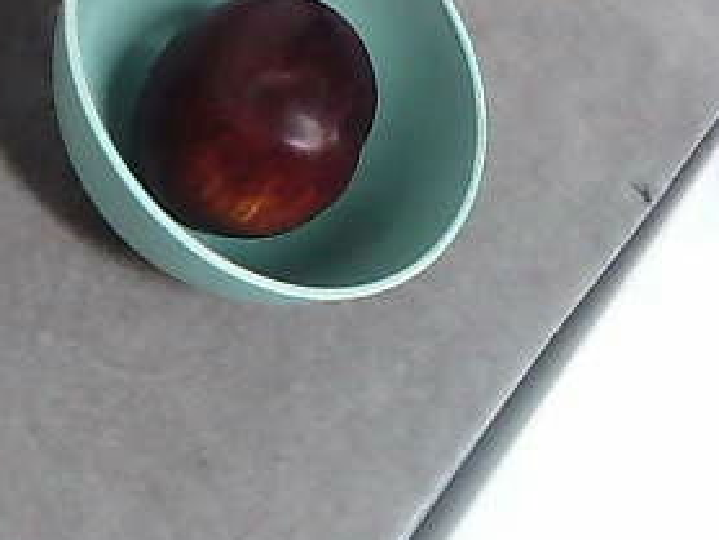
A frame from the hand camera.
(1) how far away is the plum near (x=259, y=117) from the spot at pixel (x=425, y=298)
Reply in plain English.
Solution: The spot at pixel (x=425, y=298) and the plum near (x=259, y=117) are 0.105 m apart.
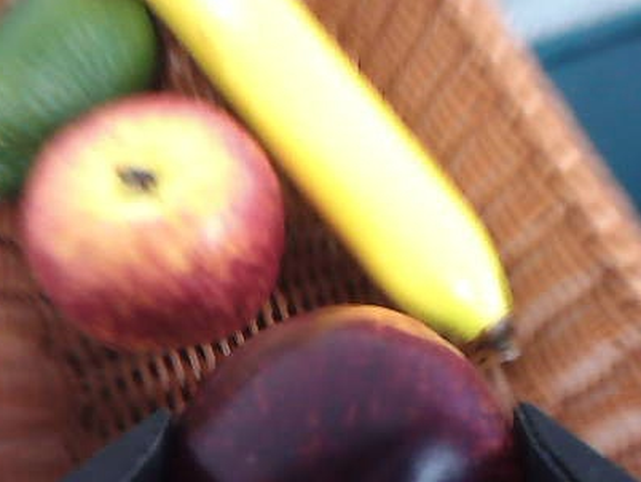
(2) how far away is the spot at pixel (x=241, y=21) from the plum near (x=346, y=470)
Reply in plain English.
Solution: The plum near (x=346, y=470) and the spot at pixel (x=241, y=21) are 0.164 m apart.
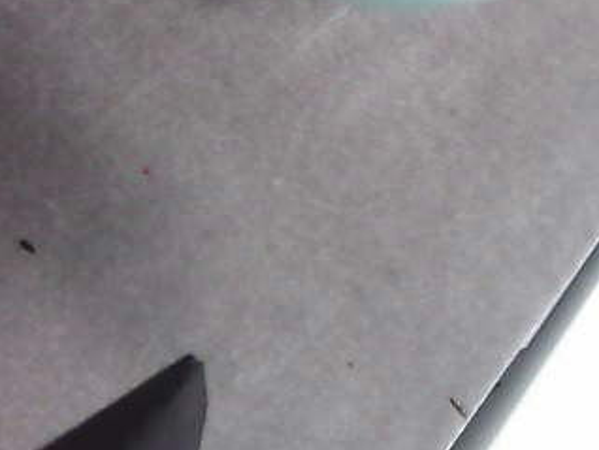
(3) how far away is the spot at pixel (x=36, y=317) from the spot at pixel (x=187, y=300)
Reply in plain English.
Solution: The spot at pixel (x=187, y=300) and the spot at pixel (x=36, y=317) are 0.045 m apart.
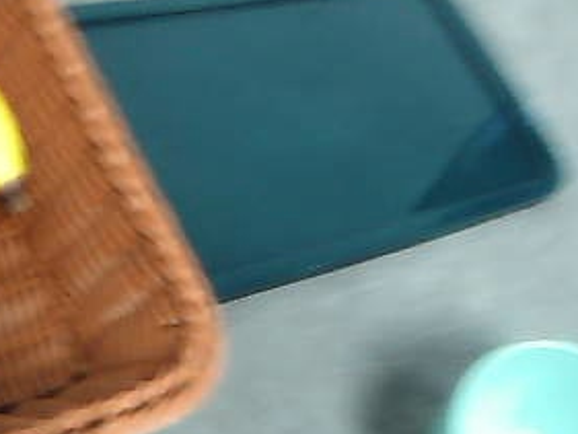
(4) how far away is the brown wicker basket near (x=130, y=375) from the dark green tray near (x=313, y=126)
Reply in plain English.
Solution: The dark green tray near (x=313, y=126) and the brown wicker basket near (x=130, y=375) are 0.203 m apart.
